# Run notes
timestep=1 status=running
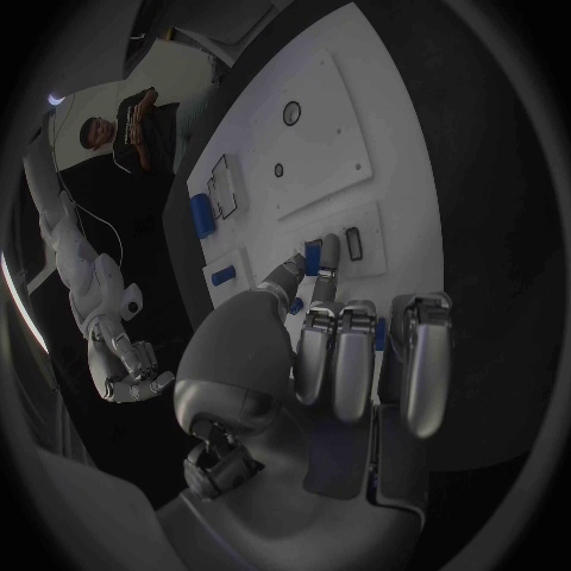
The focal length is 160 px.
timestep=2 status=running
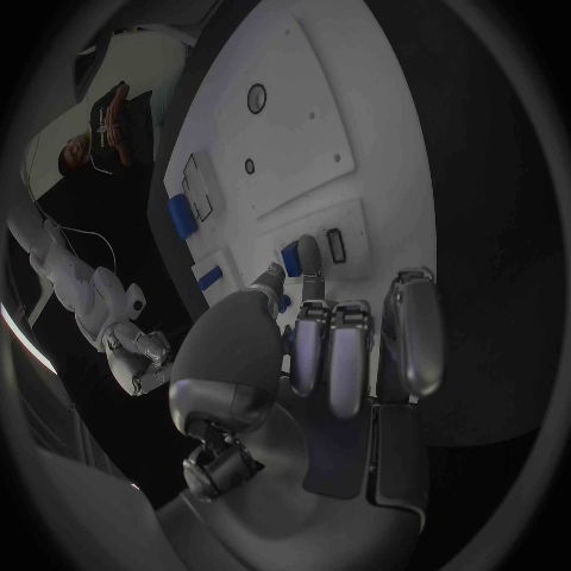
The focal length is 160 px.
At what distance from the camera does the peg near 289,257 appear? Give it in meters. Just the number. 0.139
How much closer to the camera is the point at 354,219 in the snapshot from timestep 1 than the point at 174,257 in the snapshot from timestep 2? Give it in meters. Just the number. 0.284
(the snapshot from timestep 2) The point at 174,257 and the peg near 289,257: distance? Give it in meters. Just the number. 0.443
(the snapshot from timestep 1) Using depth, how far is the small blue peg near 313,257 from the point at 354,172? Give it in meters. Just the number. 0.071
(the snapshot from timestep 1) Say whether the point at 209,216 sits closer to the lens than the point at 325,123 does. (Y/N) N
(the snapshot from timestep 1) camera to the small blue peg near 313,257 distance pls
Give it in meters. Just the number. 0.149
